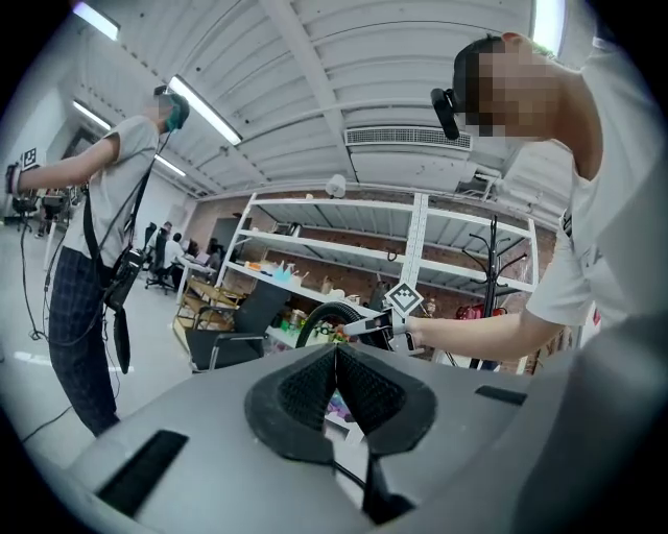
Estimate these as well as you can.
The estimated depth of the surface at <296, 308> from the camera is 1.95 meters.
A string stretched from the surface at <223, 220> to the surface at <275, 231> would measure 1.06 meters.
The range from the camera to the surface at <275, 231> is 2.42 meters.
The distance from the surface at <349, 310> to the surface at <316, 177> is 2.87 meters.
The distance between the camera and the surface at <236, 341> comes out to 1.09 meters.
